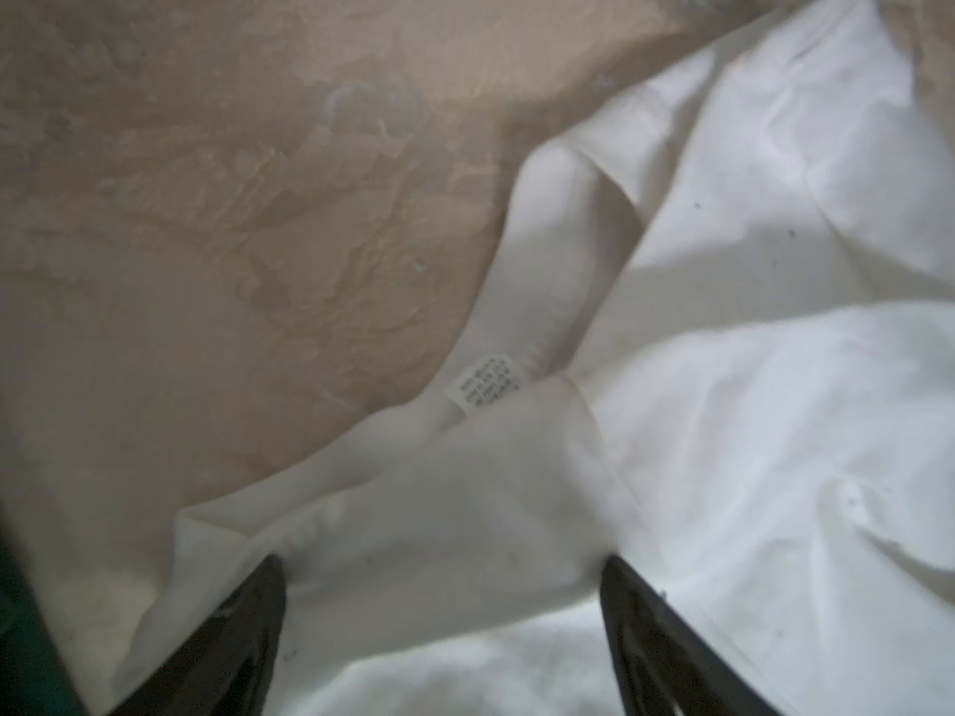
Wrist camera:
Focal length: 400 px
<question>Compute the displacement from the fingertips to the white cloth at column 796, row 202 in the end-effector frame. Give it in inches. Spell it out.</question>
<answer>Right: four inches, then up: three inches, then forward: two inches.</answer>
